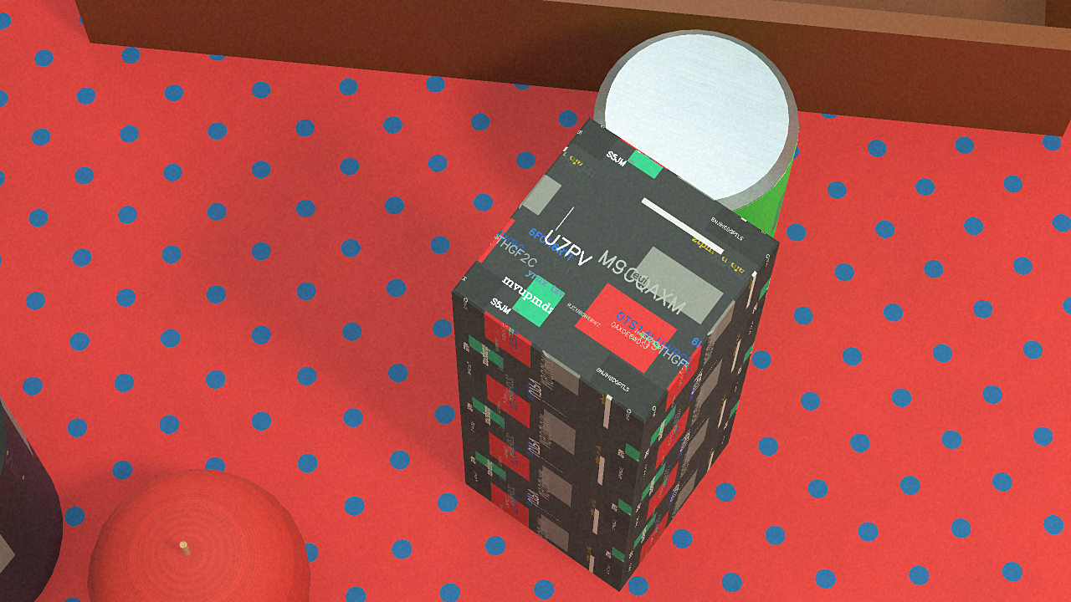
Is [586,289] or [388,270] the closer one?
[586,289]

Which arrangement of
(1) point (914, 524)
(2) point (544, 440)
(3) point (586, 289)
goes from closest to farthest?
(3) point (586, 289), (2) point (544, 440), (1) point (914, 524)

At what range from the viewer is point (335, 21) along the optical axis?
0.978 m

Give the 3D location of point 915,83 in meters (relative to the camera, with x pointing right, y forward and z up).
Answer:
(0.150, 0.975, 0.086)

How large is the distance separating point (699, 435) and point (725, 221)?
12.6 centimetres

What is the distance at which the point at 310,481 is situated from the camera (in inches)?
37.49

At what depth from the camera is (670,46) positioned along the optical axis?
897mm

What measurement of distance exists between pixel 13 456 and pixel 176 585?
7.2cm

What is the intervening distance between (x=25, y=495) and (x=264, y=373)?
0.129 metres

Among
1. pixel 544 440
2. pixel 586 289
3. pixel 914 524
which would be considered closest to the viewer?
pixel 586 289

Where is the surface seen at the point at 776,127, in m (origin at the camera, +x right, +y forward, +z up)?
(0.086, 0.886, 0.062)

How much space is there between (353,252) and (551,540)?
14.4 centimetres

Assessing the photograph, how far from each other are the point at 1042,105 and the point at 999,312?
84 mm

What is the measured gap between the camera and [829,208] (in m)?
0.994

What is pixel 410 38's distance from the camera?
985mm

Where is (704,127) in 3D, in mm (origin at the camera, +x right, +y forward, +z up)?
(60, 886, 62)

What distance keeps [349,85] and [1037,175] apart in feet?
0.925

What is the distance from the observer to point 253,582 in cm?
86.9

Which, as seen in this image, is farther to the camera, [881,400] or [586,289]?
[881,400]

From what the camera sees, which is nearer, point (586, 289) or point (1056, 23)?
point (586, 289)

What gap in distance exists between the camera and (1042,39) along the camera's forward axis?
938mm

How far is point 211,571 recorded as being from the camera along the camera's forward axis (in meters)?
0.864

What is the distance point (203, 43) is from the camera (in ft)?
3.310
